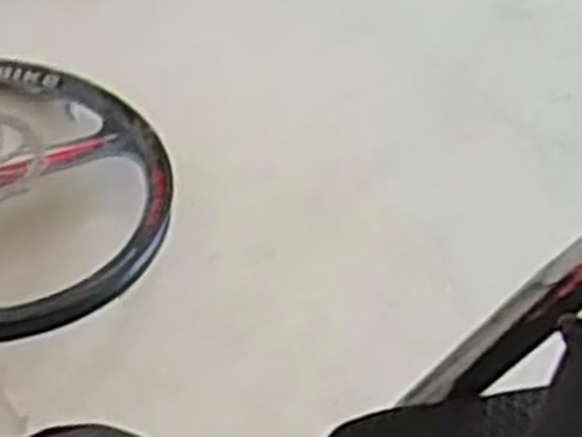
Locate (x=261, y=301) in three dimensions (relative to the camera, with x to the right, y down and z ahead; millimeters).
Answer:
(-31, 87, 1112)

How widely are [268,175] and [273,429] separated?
30.1cm

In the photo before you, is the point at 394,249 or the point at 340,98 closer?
the point at 394,249

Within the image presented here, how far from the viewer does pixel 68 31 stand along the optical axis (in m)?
1.27

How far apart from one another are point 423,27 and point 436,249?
1.266 ft

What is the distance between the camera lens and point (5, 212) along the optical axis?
3.763ft

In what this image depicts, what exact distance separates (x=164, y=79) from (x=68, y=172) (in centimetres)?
18.6

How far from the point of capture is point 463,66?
138.2cm

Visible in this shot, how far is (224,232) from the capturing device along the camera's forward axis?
1.15 m

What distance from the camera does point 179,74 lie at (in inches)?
49.38

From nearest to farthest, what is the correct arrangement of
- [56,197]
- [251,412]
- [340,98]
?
1. [251,412]
2. [56,197]
3. [340,98]

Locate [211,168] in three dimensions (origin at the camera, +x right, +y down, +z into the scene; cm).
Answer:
(-9.1, -5.7, 119.7)

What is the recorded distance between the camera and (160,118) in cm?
121.9

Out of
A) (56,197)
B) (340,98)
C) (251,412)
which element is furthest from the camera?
(340,98)

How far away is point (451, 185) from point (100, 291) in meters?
0.46

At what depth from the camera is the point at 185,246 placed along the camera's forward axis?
3.753ft

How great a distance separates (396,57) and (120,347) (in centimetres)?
54.0

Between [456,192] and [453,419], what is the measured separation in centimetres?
67.2

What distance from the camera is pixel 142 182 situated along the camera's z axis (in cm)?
112.1

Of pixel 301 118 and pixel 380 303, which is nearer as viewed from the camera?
pixel 380 303

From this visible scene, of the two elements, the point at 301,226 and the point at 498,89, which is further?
the point at 498,89

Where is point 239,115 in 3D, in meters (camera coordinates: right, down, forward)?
(-0.061, -0.123, 1.242)

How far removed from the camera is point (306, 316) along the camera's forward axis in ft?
3.60
